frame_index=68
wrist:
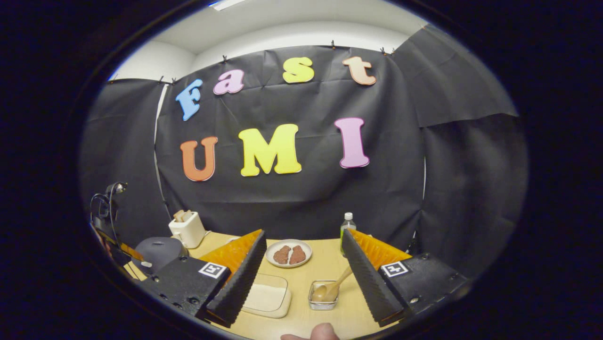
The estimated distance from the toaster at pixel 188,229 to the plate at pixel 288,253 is 0.521 m.
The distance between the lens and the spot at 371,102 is 0.746 m.
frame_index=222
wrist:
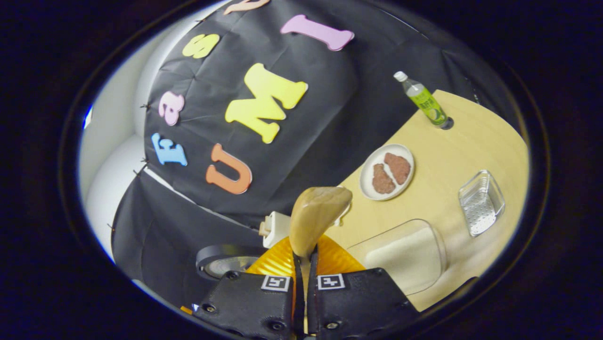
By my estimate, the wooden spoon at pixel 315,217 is 0.088 m from the camera.
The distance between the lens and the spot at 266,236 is 0.624 m.
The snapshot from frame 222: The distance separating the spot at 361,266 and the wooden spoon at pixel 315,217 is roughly 0.052 m.
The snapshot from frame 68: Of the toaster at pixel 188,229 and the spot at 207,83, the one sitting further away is the spot at 207,83.
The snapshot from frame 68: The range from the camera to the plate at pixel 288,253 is 0.583 m.
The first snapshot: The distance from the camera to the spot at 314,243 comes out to 0.660 m.
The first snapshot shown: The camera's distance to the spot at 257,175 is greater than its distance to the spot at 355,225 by 0.325 m.
